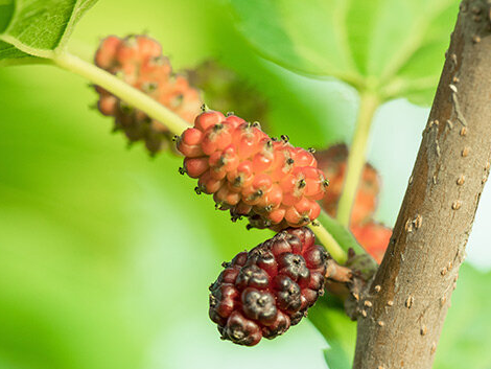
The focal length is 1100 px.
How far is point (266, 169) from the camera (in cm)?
15.4
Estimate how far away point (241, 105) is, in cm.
22.8
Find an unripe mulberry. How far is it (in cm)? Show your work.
Pixel: (252, 171)
Endpoints: (183, 133), (320, 210)
Apparent size = √((320 − 183)² + (210 − 133)²) = 157 px
Physical size ≈ 2.2 cm
Distance = focal length × physical size / apparent size = 1100 × 2.2 / 157 = 15.4 cm
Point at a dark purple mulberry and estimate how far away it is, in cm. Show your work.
Pixel: (269, 286)
Endpoints: (219, 330), (317, 245)
Apparent size = √((317 − 219)² + (330 − 245)²) = 130 px
Physical size ≈ 1.8 cm
Distance = focal length × physical size / apparent size = 1100 × 1.8 / 130 = 15.2 cm
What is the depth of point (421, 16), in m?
0.201
